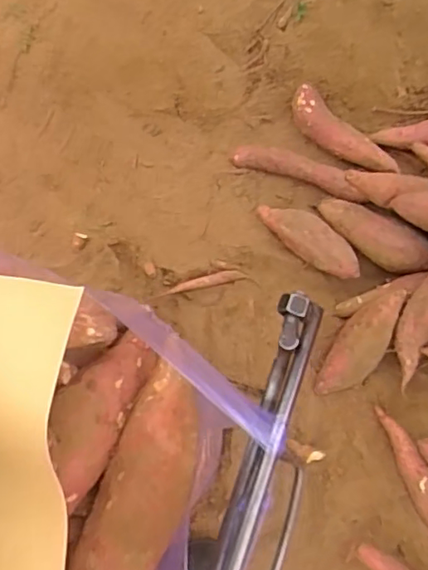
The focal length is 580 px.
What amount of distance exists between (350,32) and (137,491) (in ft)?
3.472

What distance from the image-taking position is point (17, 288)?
0.361 m

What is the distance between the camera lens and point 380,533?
88.4 cm

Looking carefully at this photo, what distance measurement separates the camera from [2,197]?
118.9 centimetres

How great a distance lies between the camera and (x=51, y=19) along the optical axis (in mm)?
1316

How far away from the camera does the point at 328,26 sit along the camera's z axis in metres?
1.162

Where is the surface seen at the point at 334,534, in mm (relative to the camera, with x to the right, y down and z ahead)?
(186, 384, 902)

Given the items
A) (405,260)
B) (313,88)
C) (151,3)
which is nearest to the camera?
(405,260)

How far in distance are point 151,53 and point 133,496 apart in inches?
41.29

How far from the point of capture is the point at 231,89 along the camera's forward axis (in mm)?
1178

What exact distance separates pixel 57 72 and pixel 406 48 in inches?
28.75

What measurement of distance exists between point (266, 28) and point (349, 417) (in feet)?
2.632

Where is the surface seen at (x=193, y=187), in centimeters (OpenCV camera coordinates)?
(-3.9, -19.0, 112.2)

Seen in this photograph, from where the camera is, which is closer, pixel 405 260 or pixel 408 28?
pixel 405 260

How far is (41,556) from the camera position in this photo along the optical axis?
1.120ft

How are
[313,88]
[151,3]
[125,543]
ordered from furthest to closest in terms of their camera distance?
[151,3], [313,88], [125,543]

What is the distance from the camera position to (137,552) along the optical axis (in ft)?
1.243

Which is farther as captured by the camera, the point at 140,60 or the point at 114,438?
the point at 140,60

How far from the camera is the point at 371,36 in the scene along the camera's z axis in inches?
45.36

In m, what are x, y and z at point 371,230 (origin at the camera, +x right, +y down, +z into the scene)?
(0.271, -0.094, 0.993)

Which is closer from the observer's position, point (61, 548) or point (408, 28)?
point (61, 548)

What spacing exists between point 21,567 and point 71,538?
3.74 inches

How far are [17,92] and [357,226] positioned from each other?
2.566ft
